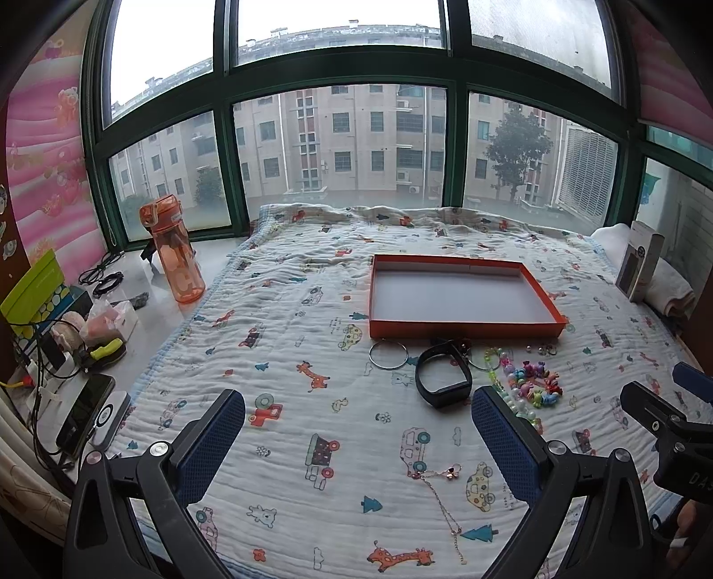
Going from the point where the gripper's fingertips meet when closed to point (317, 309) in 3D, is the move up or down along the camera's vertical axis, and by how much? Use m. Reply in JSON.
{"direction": "up", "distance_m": 0.036}

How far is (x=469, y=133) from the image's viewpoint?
0.557m

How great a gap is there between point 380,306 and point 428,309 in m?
0.074

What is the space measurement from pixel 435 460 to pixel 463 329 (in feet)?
0.589

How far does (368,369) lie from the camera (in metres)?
0.323

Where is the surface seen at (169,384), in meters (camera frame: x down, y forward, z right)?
(0.104, 0.305, -0.260)

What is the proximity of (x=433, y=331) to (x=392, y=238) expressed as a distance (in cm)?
32.3

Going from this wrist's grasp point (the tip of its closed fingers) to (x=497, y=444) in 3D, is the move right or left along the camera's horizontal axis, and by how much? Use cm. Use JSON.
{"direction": "right", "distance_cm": 5.1}

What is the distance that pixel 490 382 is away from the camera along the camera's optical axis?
293mm

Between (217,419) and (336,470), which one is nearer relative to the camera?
(217,419)

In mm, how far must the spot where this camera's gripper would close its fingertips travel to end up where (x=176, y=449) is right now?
88

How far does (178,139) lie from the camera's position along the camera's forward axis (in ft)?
1.919

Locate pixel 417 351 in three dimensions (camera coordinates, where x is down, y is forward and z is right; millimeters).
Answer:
(53, 344, 78)

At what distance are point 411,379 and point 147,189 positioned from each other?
1.019m

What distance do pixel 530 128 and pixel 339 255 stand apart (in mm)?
639

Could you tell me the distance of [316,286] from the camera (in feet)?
1.562

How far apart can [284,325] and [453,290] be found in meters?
0.283

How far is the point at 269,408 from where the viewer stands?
0.918 feet

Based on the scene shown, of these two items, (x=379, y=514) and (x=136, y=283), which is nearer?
(x=379, y=514)

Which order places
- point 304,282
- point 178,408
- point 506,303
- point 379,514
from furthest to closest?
1. point 304,282
2. point 506,303
3. point 178,408
4. point 379,514

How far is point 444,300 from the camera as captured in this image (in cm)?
42.7

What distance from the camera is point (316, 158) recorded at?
64.2cm

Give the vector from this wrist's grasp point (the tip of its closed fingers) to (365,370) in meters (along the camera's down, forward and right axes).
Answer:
(0.038, 0.192, 0.010)

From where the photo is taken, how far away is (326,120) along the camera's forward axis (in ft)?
1.893

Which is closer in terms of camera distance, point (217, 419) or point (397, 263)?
point (217, 419)

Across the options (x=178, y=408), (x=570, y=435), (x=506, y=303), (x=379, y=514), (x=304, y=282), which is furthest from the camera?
(x=304, y=282)

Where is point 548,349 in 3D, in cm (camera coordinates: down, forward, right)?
(5.8, 32.6, 27.8)
